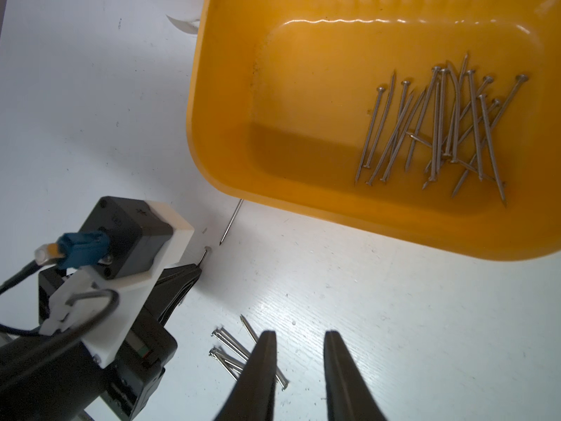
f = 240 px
Q: what depth is the yellow storage box at (216, 109) at
Tell me briefly.
A: Approximately 19.2 centimetres.
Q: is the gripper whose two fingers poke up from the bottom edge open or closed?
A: it's open
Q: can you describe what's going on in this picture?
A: a yellow-orange bin with a bunch of metal nails in it sits on a pale surface, and more nails lie loose outside it. a dark robot gripper with a cable and a blue connector reaches in from the left near one of the loose nails. two dark gripper fingers also stick up from the bottom edge.
Q: How far is the spot at (162, 353) from where the picture was taken? Tell me briefly.
A: The camera is 16.8 centimetres from the spot at (162, 353).
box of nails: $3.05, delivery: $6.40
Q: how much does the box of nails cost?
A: $3.05
Q: what is distance of the spot at (325, 254) to the camera
Tell me briefly.
A: Around 20.8 centimetres.
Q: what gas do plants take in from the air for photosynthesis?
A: plants take in carbon dioxide for photosynthesis.
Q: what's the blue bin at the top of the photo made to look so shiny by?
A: the bin is actually yellow-orange, not blue, and it looks shiny because light is reflecting off it.
